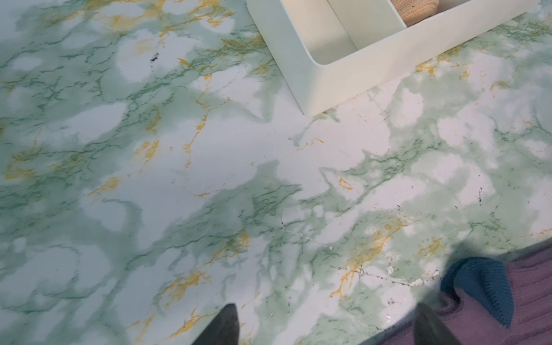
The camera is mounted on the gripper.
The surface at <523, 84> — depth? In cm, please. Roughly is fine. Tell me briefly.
The surface at <523, 84> sits about 23 cm away.
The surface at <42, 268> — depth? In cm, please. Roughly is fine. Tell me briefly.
The surface at <42, 268> sits about 20 cm away.
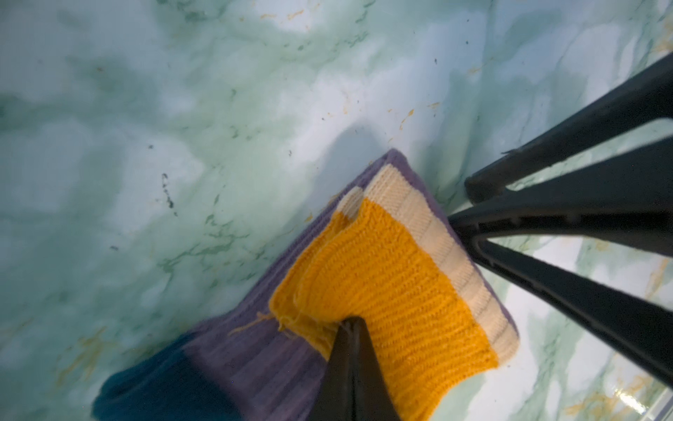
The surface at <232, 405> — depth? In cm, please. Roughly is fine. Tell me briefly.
The surface at <232, 405> sits about 9 cm away.
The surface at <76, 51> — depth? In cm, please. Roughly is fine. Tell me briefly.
The surface at <76, 51> sits about 8 cm away.
